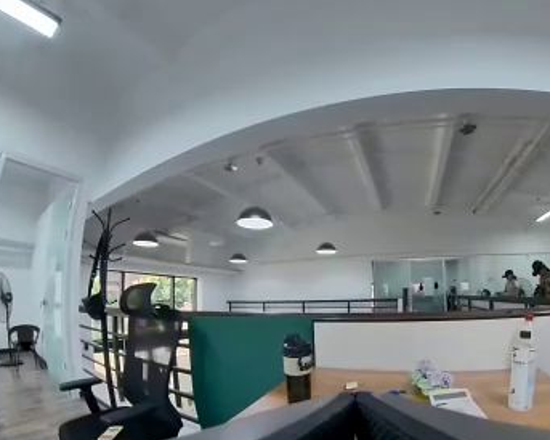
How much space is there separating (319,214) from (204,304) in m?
3.620

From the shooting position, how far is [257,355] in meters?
0.996

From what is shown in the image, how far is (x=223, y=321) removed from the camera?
1.108 metres

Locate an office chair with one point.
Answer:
(130,413)

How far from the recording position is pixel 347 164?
3.975 m

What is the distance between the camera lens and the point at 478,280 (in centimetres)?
366.1

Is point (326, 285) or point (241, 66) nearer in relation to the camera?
point (241, 66)

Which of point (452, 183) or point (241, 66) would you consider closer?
point (241, 66)

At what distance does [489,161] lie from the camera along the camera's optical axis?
3.024 m

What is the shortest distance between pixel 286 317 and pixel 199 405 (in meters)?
0.695

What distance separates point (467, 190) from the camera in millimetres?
3904

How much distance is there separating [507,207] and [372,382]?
5686mm

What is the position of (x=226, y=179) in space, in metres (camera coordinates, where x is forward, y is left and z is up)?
(4.621, 0.876, 0.746)

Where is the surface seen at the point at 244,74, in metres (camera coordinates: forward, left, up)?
(1.790, 0.264, 1.073)

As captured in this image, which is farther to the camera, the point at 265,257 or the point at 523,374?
the point at 265,257

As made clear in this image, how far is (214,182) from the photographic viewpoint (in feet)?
15.364

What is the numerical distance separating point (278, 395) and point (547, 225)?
6.435 metres

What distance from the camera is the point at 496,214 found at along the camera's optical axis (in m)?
3.846
